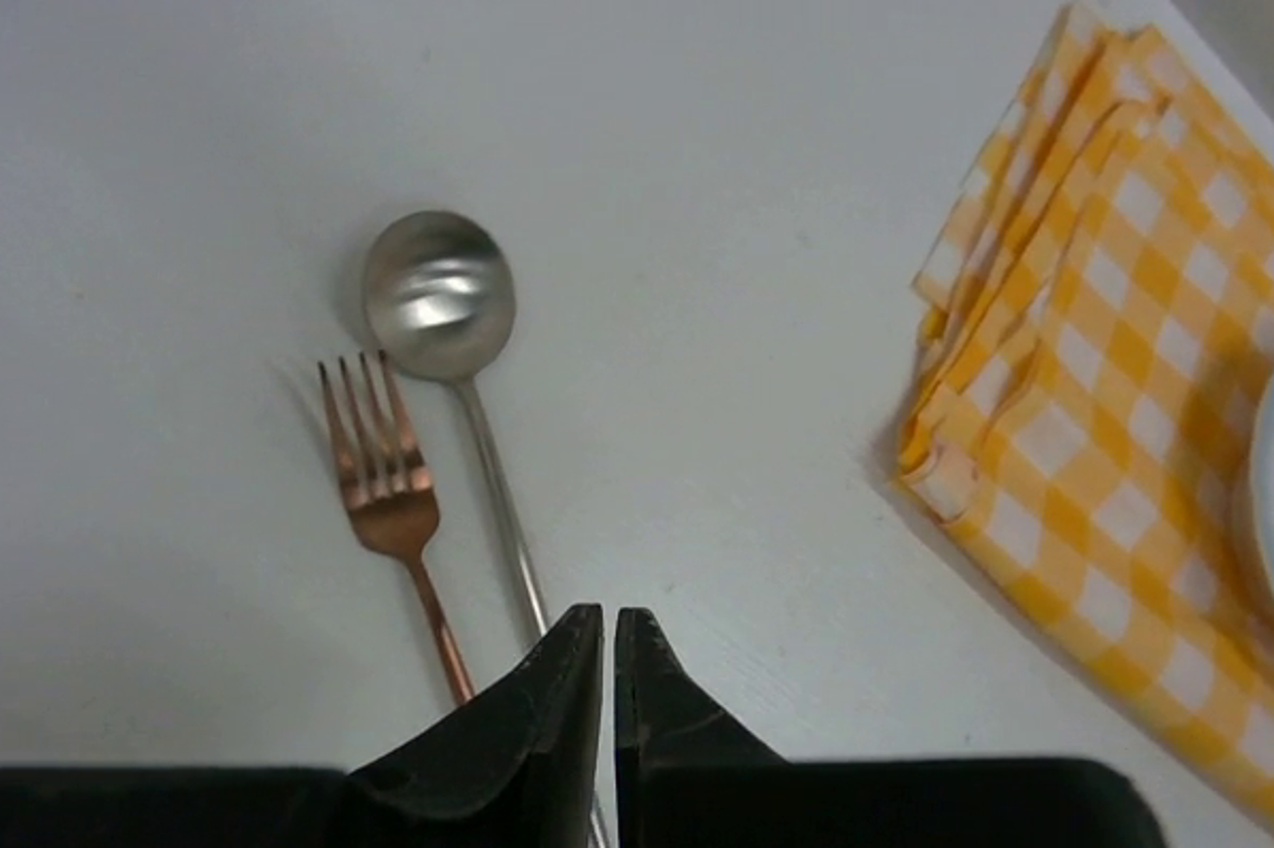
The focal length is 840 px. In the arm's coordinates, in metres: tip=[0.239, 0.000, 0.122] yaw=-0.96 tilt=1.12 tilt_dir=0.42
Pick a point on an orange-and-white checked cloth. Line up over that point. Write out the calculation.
Orange-and-white checked cloth: pixel (1121, 280)
Spot straight below the gripper: (495, 642)
Gap right in the image ≈ 0.277 m
Gap up in the image ≈ 0.167 m
Image right, in the arm's axes = (cos(yaw), sin(yaw)) = (cos(-0.96), sin(-0.96)) = (0.574, -0.819)
Image up, in the arm's axes = (-sin(yaw), cos(yaw)) = (0.819, 0.574)
Move = gap right * image right + gap up * image up = 0.277 * (0.574, -0.819) + 0.167 * (0.819, 0.574) = (0.296, -0.131) m
New position = tip + move = (0.239, 0.000) + (0.296, -0.131) = (0.535, -0.131) m
Distance to move = sqrt(0.296^2 + (-0.131)^2) = 0.324 m
Lined up already (within 0.02 m)? 0.324 >= 0.02, so no
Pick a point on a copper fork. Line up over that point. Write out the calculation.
Copper fork: pixel (390, 508)
Spot straight below the gripper: (495, 642)
Gap right in the image ≈ -0.034 m
Gap up in the image ≈ 0.039 m
Image right, in the arm's axes = (cos(yaw), sin(yaw)) = (cos(-0.96), sin(-0.96)) = (0.574, -0.819)
Image up, in the arm's axes = (-sin(yaw), cos(yaw)) = (0.819, 0.574)
Move = gap right * image right + gap up * image up = -0.034 * (0.574, -0.819) + 0.039 * (0.819, 0.574) = (0.012, 0.050) m
New position = tip + move = (0.239, 0.000) + (0.012, 0.050) = (0.251, 0.050) m
Distance to move = sqrt(0.012^2 + 0.050^2) = 0.051 m
Lined up already (within 0.02 m)? 0.051 >= 0.02, so no
